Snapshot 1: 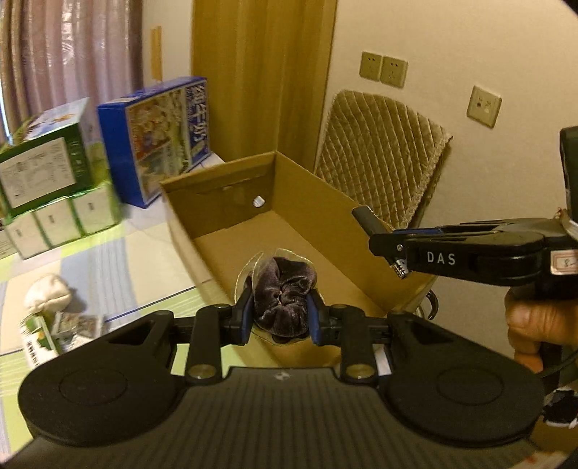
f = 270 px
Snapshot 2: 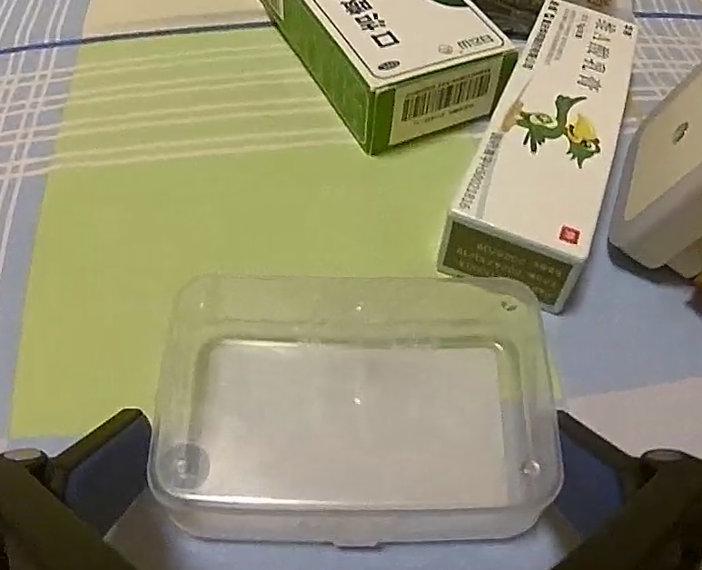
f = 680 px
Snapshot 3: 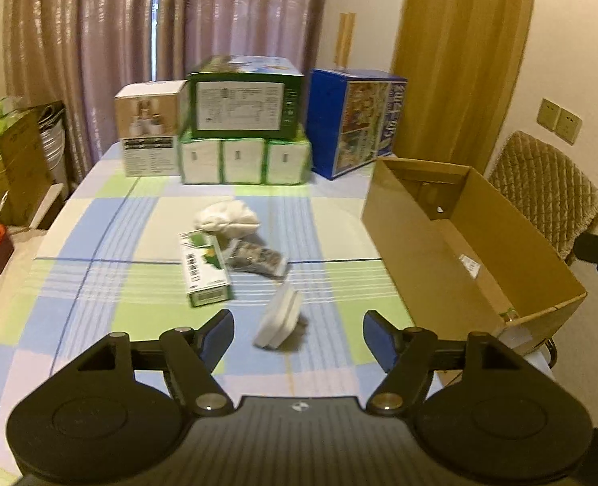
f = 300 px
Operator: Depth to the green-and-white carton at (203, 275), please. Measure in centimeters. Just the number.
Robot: 36.1
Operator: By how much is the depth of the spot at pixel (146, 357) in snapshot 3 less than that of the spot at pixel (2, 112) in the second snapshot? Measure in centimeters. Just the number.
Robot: 14.4
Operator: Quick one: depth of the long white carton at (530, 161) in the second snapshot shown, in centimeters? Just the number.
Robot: 18.4
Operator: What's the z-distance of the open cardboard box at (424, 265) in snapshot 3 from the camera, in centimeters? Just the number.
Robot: 34.5
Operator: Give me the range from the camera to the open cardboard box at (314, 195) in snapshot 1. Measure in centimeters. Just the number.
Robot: 41.8
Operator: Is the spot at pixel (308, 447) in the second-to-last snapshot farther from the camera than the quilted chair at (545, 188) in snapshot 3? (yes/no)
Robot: no
